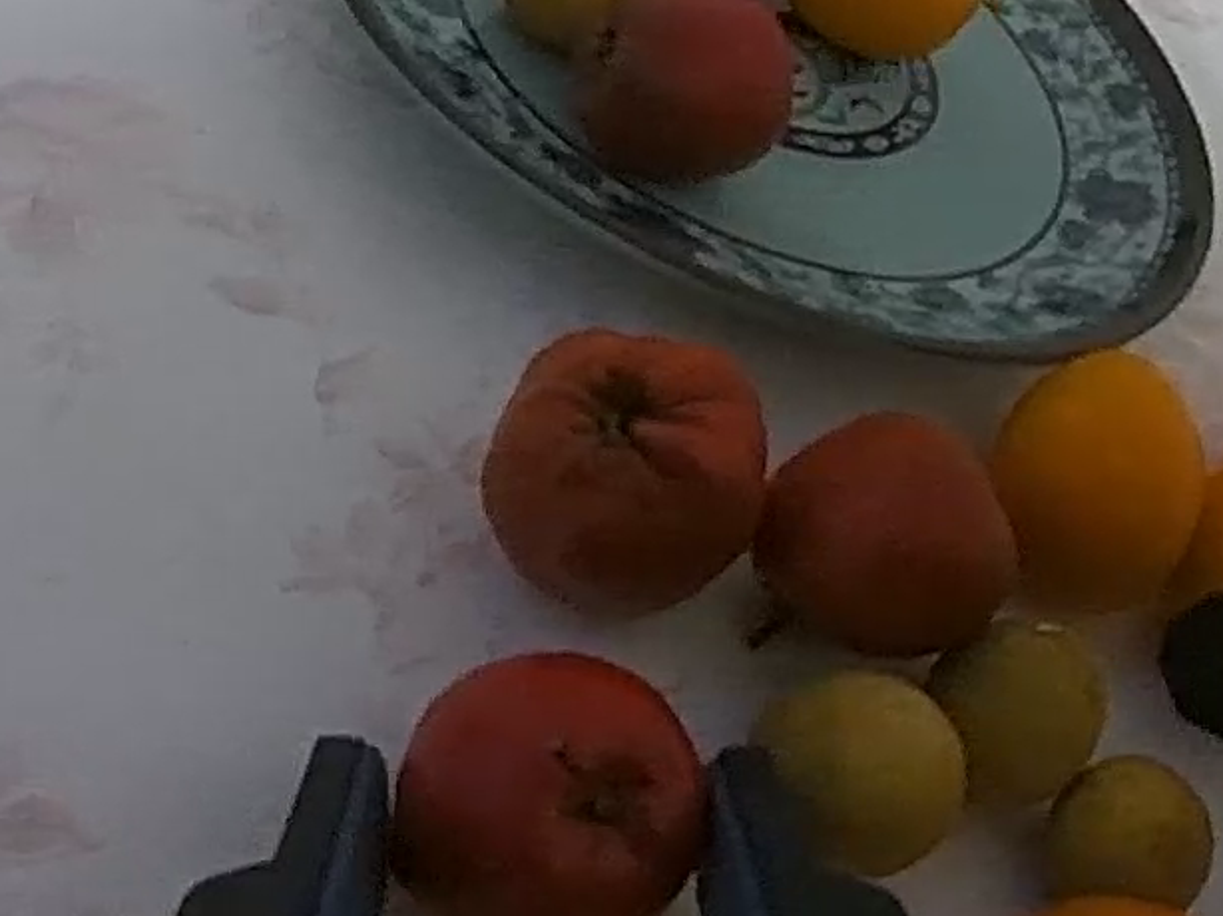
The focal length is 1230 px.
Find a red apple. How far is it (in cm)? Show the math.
Pixel: (550, 797)
Endpoints: (395, 806), (704, 806)
Span in pixels = 704 − 395 = 309 px
Real span ≈ 2.8 cm
Depth = focal length × real span ÷ span in pixels = 1230 × 2.8 ÷ 309 = 11.1 cm
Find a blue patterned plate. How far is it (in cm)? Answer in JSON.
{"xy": [1058, 220], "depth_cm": 20.3}
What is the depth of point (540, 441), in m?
0.126
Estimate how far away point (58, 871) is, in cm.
11.5
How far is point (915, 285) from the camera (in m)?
0.183
